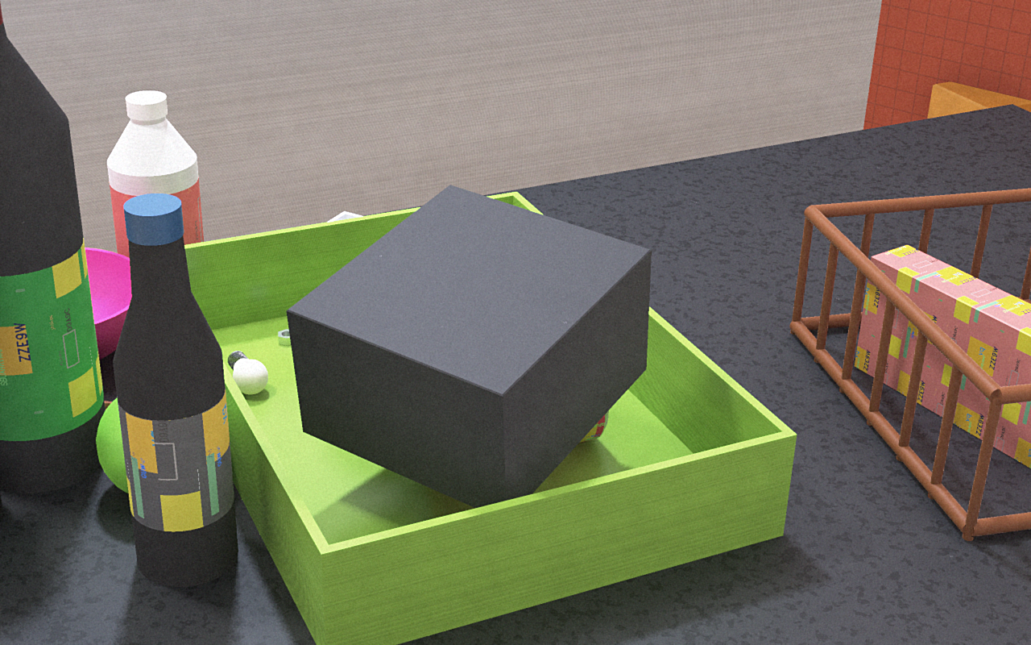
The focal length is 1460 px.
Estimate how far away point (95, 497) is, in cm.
93.3
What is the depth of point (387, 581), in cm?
79.3
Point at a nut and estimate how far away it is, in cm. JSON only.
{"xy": [284, 337], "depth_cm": 110.5}
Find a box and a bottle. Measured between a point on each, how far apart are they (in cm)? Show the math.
Box: at (472, 345), depth ≈ 82.7 cm
Bottle: at (172, 409), depth ≈ 79.9 cm
Difference in the image plane ≈ 16.7 cm
Depth difference = 82.7 - 79.9 = 2.8 cm
Distance = sqrt(difference in the image plane^2 + depth difference^2) = sqrt(16.7^2 + 2.8^2) = 16.9 cm
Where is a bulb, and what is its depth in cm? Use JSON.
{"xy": [247, 373], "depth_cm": 102.8}
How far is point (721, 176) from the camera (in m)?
1.433
